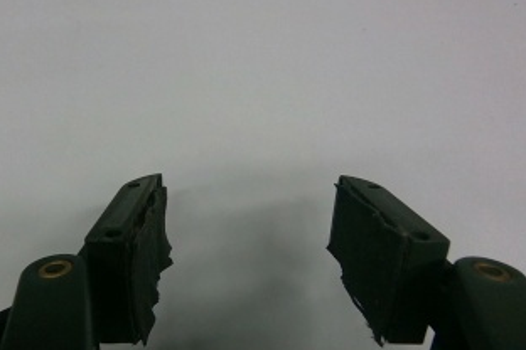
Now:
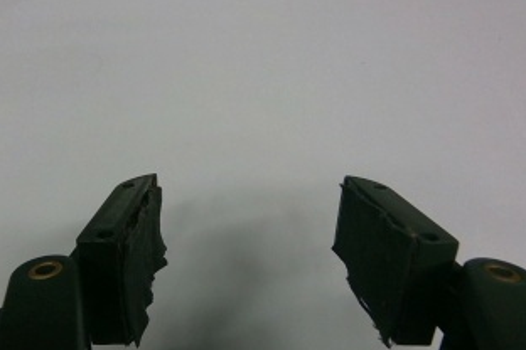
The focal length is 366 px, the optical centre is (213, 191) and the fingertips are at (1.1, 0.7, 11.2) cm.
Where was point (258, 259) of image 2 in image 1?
[258, 251]
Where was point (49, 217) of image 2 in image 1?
[47, 198]
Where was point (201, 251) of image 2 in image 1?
[202, 242]
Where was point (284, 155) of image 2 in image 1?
[282, 141]
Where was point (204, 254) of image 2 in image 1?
[206, 245]
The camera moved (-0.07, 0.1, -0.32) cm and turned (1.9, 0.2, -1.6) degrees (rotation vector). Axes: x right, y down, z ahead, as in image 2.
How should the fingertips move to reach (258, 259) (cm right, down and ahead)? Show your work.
Same point in image 1: (258, 251)
Lens distortion: small
Corrected for the turn = (258, 251) rotated by (-1.9, -0.2, 1.6) degrees = (255, 265)
Parallax in y = 265 - 259 = 6 px, too small to triangulate
Estimated depth ≈ 13.5 cm
Right of the camera = (x - centre x) · depth / focal length = (258 - 213) · 13.5 / 366 = 1.7 cm
Down from the camera = (y - centre y) · depth / focal length = (259 - 191) · 13.5 / 366 = 2.5 cm
From the fingertips = (right, down, depth) - fingertips = (1.7, 2.5, 13.5) - (1.1, 0.7, 11.2) = (0.6, 1.8, 2.3) cm
Between the fingers? no
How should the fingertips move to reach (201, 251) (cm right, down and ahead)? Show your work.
Same point in image 1: (202, 242)
Lens distortion: small
Corrected for the turn = (202, 242) rotated by (-1.9, -0.2, 1.6) degrees = (199, 254)
Parallax in y = 254 - 251 = 3 px, too small to triangulate
Estimated depth ≈ 13.6 cm
Right of the camera = (x - centre x) · depth / focal length = (201 - 213) · 13.6 / 366 = -0.4 cm
Down from the camera = (y - centre y) · depth / focal length = (251 - 191) · 13.6 / 366 = 2.2 cm
From the fingertips = (right, down, depth) - fingertips = (-0.4, 2.2, 13.6) - (1.1, 0.7, 11.2) = (-1.5, 1.5, 2.4) cm
Between the fingers? no
